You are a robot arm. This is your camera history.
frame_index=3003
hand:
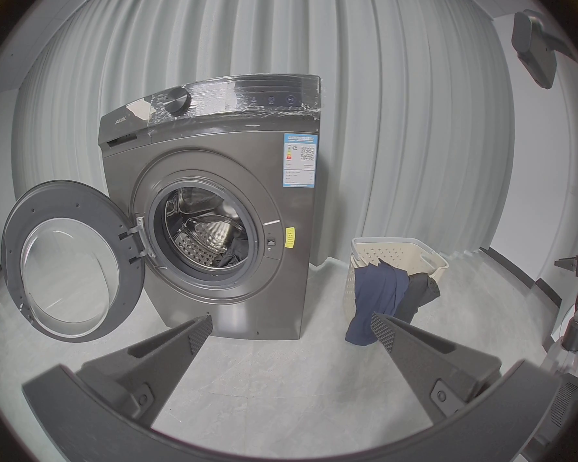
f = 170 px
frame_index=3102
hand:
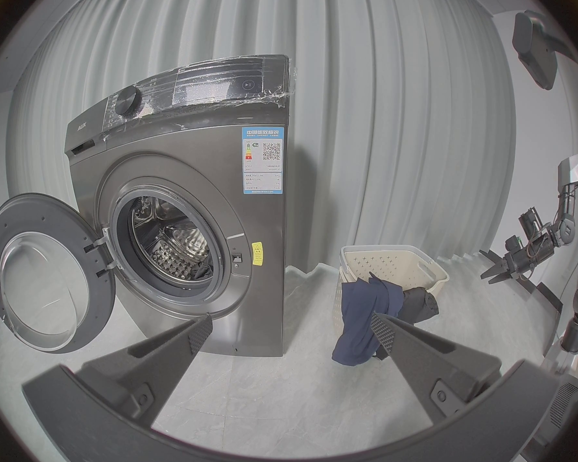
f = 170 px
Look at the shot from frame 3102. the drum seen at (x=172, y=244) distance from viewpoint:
644 millimeters
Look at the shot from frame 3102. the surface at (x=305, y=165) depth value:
773 millimeters
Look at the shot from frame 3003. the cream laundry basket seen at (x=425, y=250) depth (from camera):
638 millimeters
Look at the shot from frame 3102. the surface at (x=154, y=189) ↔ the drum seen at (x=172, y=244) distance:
467 millimeters
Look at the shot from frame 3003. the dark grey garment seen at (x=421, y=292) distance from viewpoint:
475 millimeters
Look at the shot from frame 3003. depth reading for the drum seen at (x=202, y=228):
725 millimeters
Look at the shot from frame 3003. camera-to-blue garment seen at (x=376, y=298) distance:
468 millimeters
